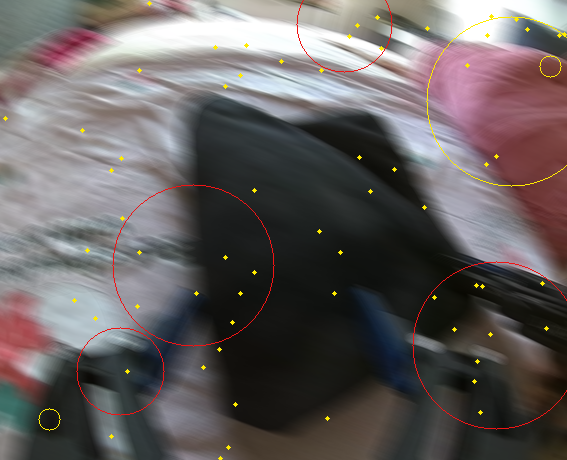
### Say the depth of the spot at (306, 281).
Approximately 11cm.

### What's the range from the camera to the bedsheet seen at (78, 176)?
Approximately 18cm.

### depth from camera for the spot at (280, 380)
Approximately 9cm.

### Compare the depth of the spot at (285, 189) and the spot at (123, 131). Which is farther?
The spot at (123, 131).

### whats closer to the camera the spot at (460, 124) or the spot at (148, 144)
The spot at (148, 144).

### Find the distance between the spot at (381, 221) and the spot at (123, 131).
Approximately 30cm.

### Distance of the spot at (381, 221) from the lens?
Approximately 14cm.

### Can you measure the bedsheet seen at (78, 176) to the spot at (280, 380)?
Approximately 26cm.

